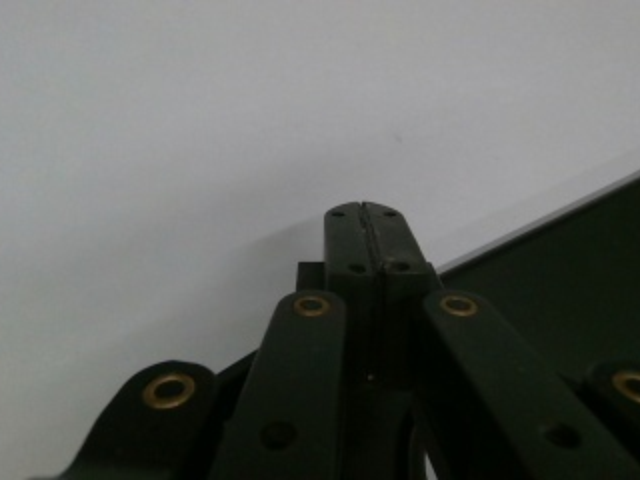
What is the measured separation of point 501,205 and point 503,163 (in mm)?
16

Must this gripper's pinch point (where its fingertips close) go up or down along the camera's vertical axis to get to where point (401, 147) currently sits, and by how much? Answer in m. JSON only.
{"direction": "up", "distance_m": 0.032}

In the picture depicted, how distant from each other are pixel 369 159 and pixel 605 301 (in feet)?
0.249

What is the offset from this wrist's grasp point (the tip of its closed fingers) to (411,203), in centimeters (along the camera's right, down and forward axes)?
(1.5, -1.3, 2.2)

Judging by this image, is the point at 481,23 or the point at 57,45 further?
the point at 481,23

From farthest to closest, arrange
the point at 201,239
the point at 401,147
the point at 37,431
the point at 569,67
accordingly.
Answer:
the point at 569,67 → the point at 401,147 → the point at 201,239 → the point at 37,431

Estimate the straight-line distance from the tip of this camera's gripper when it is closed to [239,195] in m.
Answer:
0.042

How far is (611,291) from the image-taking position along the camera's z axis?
10.9 cm

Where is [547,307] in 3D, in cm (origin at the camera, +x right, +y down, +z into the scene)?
(5.6, 1.7, 10.5)

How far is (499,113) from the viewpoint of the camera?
0.152 meters

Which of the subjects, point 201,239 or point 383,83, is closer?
point 201,239

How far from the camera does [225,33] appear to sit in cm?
15.1

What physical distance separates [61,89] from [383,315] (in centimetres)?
12.1

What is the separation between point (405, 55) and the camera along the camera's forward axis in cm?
15.7

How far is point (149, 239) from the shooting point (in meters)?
0.118

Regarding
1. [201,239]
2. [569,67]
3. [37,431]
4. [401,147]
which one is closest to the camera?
[37,431]

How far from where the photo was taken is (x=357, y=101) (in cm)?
14.6

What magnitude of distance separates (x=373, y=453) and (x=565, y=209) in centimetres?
10.2

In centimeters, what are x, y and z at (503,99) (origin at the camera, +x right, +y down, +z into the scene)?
(6.6, -5.1, 15.5)

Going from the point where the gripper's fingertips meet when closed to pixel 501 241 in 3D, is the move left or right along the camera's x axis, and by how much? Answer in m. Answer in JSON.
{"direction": "right", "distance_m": 0.043}

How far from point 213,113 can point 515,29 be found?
0.410 feet

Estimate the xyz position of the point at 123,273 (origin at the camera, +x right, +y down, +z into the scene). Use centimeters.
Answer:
(-5.1, 0.9, 11.3)

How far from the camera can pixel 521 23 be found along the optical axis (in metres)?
0.173

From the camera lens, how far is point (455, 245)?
5.08 inches

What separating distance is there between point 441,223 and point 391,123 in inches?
1.51

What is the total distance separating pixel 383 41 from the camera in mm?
159

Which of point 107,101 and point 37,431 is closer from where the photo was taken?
point 37,431
